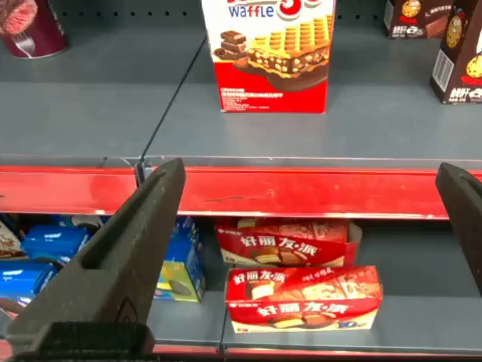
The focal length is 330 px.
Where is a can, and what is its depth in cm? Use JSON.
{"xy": [24, 20], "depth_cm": 36.9}
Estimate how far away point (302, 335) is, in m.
0.566
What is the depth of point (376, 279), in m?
0.511
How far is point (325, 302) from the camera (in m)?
0.498
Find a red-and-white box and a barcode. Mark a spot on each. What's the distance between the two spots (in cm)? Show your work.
Red-and-white box: pixel (283, 300), depth ≈ 49.8 cm
Barcode: pixel (444, 65), depth ≈ 30.1 cm
Gap across the image ≈ 32.5 cm
Depth gap = 49.8 - 30.1 = 19.7 cm
Distance = √(gap across the image² + depth gap²) = √(32.5² + 19.7²) = 38.0 cm
